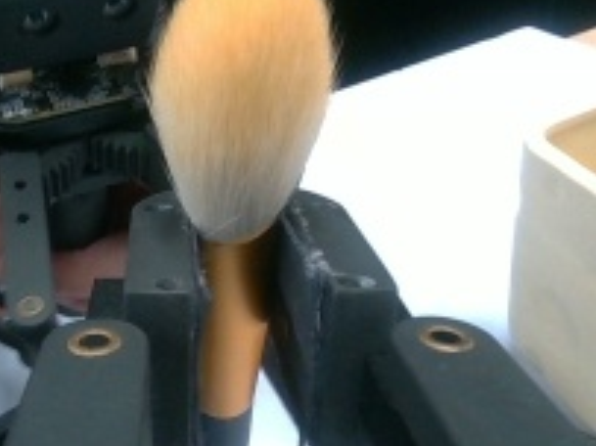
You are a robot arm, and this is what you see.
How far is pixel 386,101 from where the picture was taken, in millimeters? 528 millimeters
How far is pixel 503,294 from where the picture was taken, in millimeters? 343 millimeters
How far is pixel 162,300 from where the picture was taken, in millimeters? 76 millimeters
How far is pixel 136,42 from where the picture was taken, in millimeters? 162 millimeters
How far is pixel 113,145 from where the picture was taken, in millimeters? 164 millimeters
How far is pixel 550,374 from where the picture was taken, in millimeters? 281 millimeters
